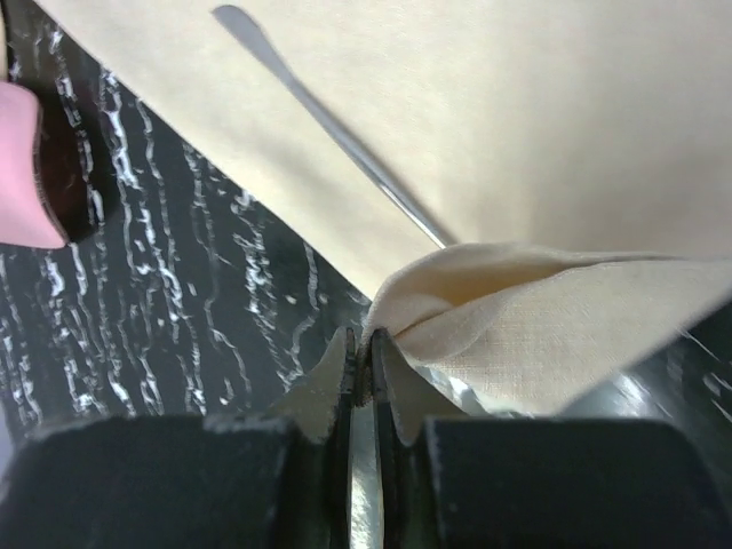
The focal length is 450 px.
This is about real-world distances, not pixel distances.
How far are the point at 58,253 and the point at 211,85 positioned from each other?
28.5 cm

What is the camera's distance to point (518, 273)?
0.552 feet

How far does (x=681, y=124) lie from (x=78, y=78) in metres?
0.431

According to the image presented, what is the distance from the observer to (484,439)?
3.2 cm

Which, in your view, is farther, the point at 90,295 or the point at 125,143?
the point at 90,295

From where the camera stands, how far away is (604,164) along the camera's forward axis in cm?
19.2

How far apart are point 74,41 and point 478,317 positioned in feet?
1.329

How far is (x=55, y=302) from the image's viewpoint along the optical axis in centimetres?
48.0

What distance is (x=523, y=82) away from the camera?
0.657 ft

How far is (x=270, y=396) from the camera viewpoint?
33.6 centimetres

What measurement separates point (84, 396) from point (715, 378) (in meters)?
0.565

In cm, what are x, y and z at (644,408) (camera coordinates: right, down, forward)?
(12.7, 6.0, 20.6)

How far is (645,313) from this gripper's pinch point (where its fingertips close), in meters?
0.117

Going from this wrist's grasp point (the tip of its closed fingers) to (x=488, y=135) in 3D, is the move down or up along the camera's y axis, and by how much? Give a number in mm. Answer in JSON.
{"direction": "up", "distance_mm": 88}

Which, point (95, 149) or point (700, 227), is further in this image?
point (95, 149)

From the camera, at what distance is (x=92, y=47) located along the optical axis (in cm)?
33.2

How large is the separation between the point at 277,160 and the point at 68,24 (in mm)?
219

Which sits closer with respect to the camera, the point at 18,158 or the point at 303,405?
the point at 303,405

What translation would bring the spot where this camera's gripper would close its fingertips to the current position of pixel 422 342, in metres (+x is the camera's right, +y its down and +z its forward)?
(0.020, 0.003, 0.009)

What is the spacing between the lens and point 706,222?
180mm

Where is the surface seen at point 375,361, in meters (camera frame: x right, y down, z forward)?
(0.001, 0.021, 0.115)

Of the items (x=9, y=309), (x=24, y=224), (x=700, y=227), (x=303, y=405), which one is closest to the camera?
(x=303, y=405)

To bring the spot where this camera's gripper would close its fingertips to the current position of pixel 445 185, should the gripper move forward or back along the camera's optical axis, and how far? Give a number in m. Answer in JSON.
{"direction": "forward", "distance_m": 0.079}

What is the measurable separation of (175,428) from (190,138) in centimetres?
31.4

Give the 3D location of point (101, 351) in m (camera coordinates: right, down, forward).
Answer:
(-0.275, 0.074, 0.453)

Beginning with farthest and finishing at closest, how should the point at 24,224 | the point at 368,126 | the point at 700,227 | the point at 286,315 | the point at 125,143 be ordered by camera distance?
the point at 24,224 → the point at 125,143 → the point at 286,315 → the point at 368,126 → the point at 700,227

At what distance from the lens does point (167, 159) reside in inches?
13.24
